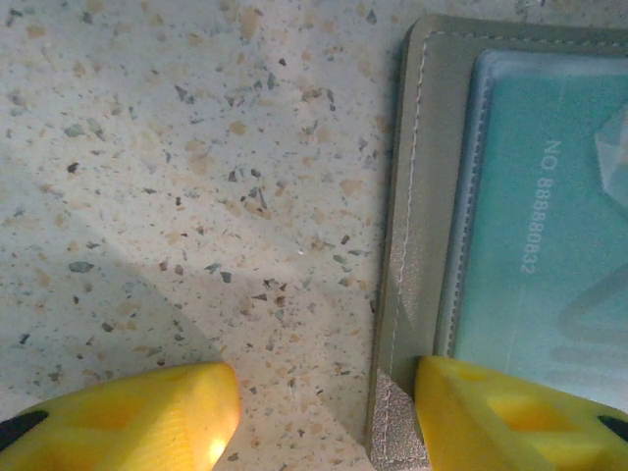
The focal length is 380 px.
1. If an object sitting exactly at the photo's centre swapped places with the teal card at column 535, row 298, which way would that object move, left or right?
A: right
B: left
A: right
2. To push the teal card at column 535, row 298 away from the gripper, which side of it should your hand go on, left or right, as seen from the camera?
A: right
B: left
B: left
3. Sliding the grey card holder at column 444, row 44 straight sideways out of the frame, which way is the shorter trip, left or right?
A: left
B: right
B: right
